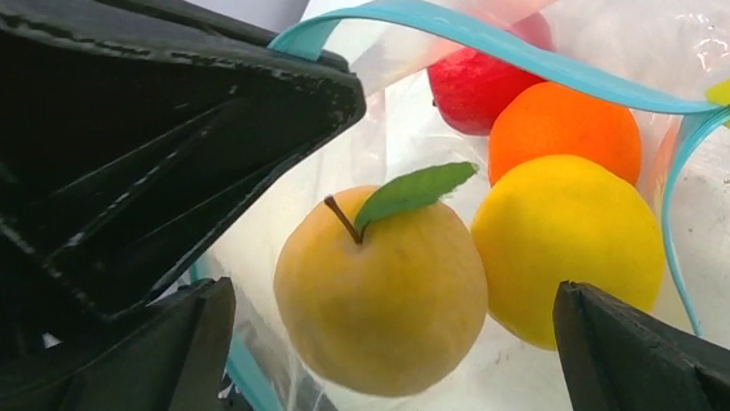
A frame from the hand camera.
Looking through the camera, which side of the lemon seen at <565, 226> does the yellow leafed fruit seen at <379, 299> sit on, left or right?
Left

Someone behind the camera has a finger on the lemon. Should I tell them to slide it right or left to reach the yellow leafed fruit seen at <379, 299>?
Left

